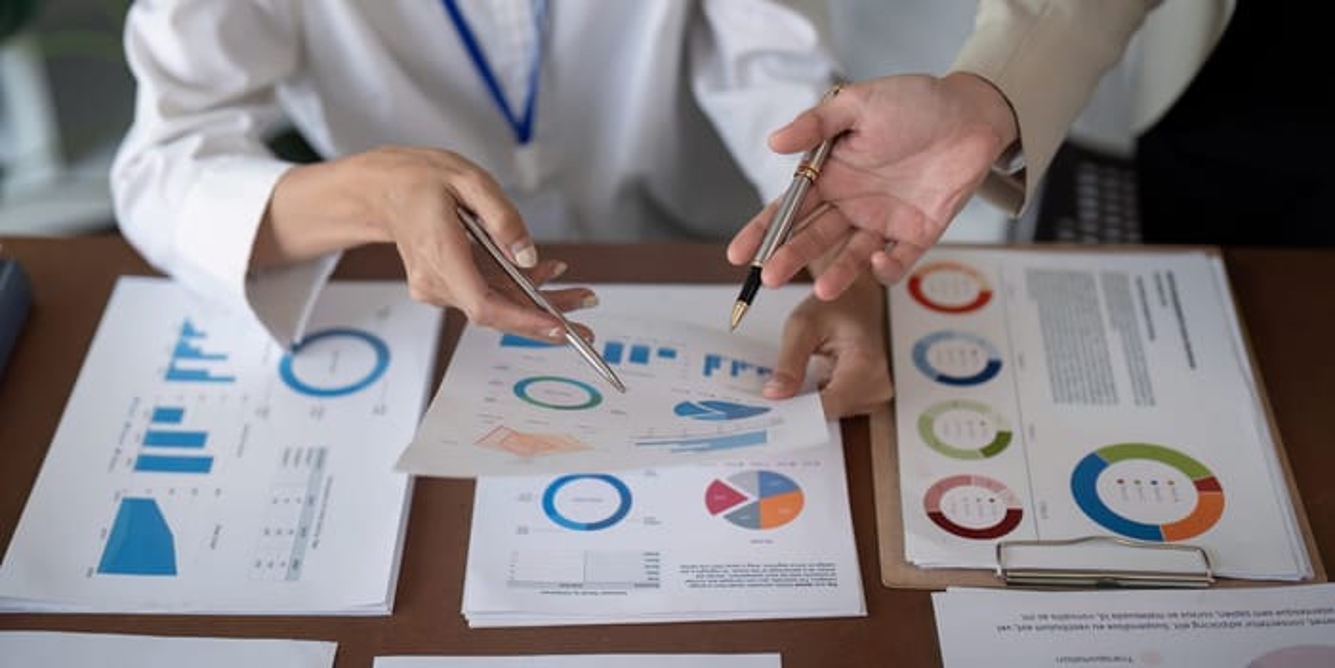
- The black clipboard clip @ 1103,563 to the white paper document @ 597,418, how far? (Unit: cm) Roughly is fine. Leave out the unit.
= 27
- At what distance from the camera does the clipboard document @ 1084,411 appear? (Unit: cm) Roughly is fine. Leave out the unit.
= 106
- camera to the black clipboard clip @ 1103,563 distance pls
(Unit: cm) Roughly is fine. Leave out the unit.
= 98
- What distance is there between the clipboard document @ 1084,411 and the clipboard @ 1061,577? (Unit: cm) Roughly is fine. Leave out the unit.
= 12
- What's the depth to the spot at pixel 1021,428? (Unit: cm) Roughly is fine. Leave out the unit.
= 105
- So how far away from us is the silver pen @ 784,220 in this picture? (Unit: cm) Roughly is fine. Leave out the unit.
= 102
- The spot at pixel 86,407 is it farther from camera than the spot at pixel 620,205?
= No
